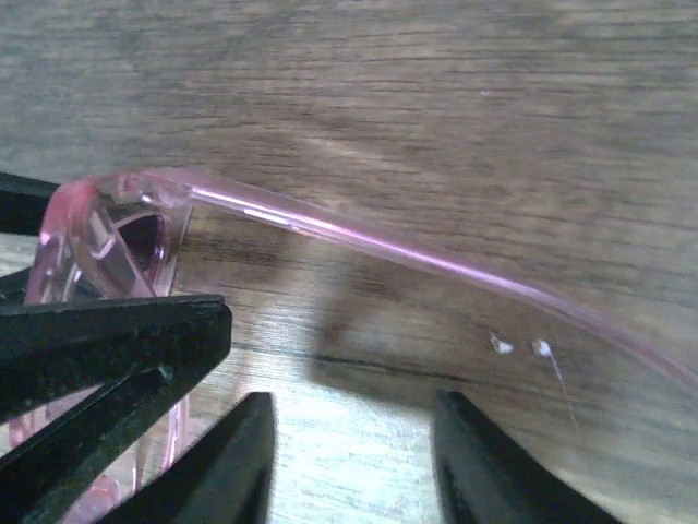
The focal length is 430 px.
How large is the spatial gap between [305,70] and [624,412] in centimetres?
9.9

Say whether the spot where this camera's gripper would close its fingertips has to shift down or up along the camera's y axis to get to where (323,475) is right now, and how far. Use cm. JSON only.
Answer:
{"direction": "down", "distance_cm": 2.2}

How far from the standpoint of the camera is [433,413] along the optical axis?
9.9 centimetres

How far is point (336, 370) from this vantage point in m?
0.104

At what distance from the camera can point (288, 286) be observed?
0.104m

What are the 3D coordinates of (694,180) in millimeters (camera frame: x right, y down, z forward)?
(63, -15, 76)

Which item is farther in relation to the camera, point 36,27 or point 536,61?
point 36,27

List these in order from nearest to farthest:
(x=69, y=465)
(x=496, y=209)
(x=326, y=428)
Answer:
(x=69, y=465) → (x=496, y=209) → (x=326, y=428)

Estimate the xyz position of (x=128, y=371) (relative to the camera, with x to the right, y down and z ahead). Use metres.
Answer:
(-0.035, 0.018, 0.068)

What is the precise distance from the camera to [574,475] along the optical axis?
92mm

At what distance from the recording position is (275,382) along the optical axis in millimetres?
110

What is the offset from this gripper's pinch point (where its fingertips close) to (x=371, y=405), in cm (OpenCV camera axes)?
(0.4, 0.0, 0.8)

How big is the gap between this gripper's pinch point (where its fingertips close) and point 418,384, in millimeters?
17

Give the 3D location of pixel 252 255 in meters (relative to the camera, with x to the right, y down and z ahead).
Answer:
(-0.023, -0.001, 0.105)

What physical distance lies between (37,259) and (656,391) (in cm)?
11.5

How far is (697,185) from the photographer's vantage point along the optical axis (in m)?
0.076

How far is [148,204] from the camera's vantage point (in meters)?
0.101

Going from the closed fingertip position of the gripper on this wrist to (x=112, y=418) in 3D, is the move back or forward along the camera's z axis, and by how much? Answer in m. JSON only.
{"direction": "back", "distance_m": 0.027}

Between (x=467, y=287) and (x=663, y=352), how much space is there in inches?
1.55

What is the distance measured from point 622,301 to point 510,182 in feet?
0.105

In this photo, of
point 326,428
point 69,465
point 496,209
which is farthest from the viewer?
point 326,428

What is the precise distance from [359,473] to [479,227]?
0.225ft

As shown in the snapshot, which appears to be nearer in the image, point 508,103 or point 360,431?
point 508,103

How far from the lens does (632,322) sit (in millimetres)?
83

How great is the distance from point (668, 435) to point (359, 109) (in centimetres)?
9.2

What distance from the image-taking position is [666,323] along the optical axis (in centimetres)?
8.1
